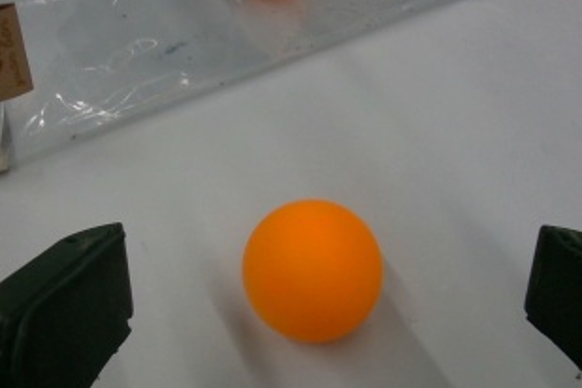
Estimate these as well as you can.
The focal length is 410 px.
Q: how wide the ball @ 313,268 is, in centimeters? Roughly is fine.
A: Around 4 cm, I'd say.
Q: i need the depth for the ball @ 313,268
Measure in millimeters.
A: That's 102 mm.
